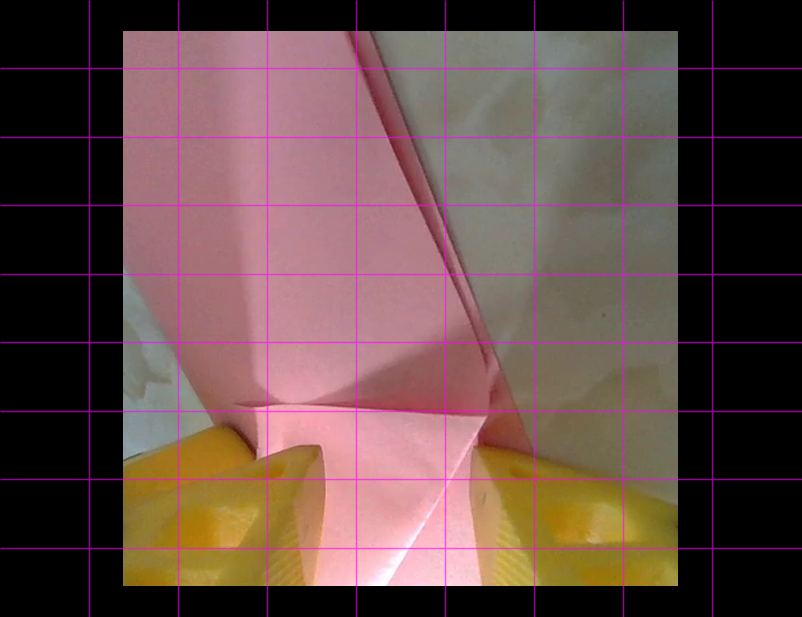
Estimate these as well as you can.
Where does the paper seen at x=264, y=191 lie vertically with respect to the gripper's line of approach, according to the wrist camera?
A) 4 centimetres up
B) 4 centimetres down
A
